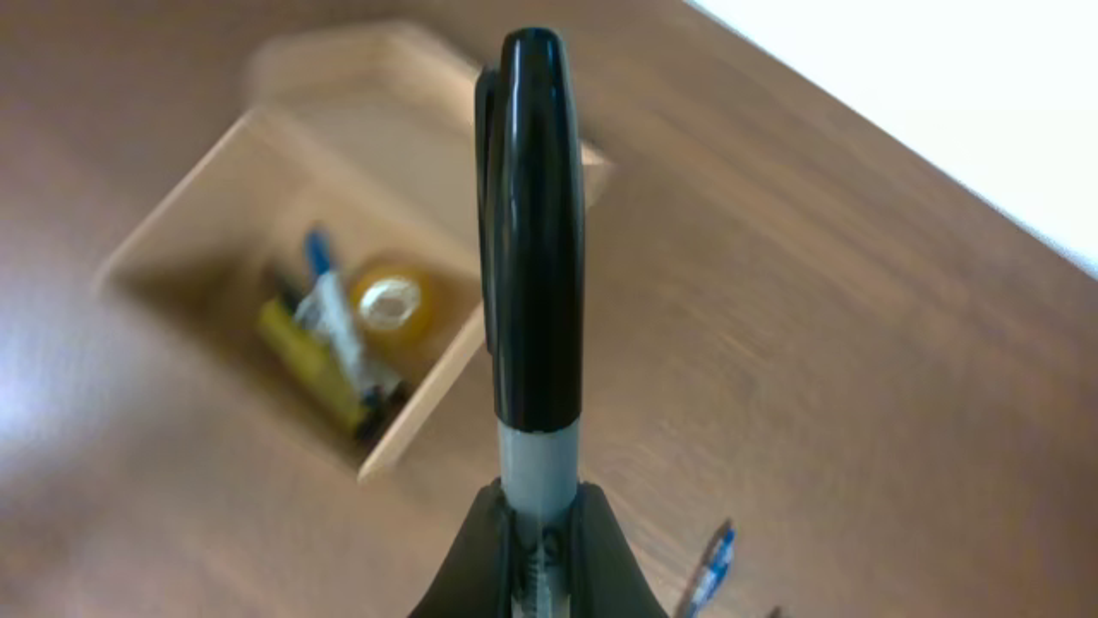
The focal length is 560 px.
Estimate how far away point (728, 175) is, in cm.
46.7
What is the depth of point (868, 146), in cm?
48.4
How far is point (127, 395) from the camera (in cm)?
39.7
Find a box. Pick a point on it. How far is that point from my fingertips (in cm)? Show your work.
Where the fingertips would meet: pixel (542, 511), depth ~ 9.5 cm
Box: pixel (345, 153), depth ~ 33.8 cm
Forward = object depth - fingertip depth = 33.8 - 9.5 = 24.3 cm
Right of the fingertips ~ -12.1 cm
Down from the fingertips ~ -12.8 cm
Straight-line distance = sqrt(forward**2 + right**2 + down**2) = sqrt(24.3**2 + (-12.1)**2 + (-12.8)**2) = 30.0 cm
